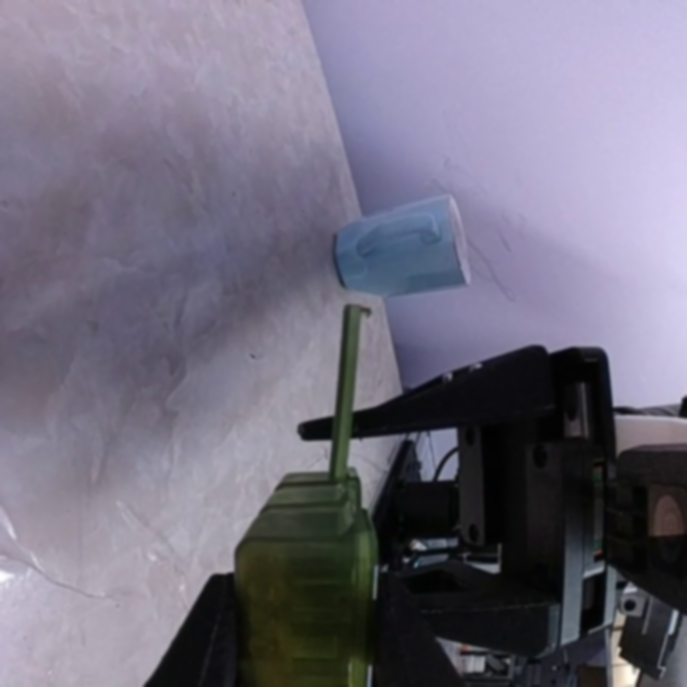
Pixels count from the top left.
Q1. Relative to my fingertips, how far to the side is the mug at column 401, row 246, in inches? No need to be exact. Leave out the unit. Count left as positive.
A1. -3

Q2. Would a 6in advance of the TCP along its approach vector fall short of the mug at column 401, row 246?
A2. yes

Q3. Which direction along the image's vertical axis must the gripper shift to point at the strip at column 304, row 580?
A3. up

